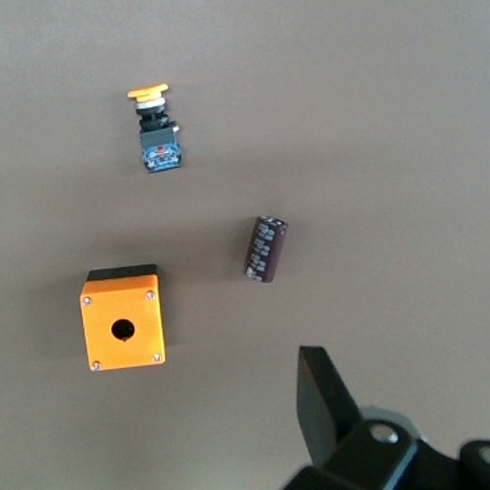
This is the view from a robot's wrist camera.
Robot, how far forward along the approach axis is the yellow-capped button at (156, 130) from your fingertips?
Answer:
around 33.3 centimeters
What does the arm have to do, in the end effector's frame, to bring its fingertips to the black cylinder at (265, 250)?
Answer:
right 9.4 centimeters / down 6.1 centimeters / forward 34.7 centimeters
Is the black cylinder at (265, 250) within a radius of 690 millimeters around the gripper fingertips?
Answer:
yes
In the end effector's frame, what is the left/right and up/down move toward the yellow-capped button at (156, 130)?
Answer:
left 1.2 centimeters / up 5.8 centimeters
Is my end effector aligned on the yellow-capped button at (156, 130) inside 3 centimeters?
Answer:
no
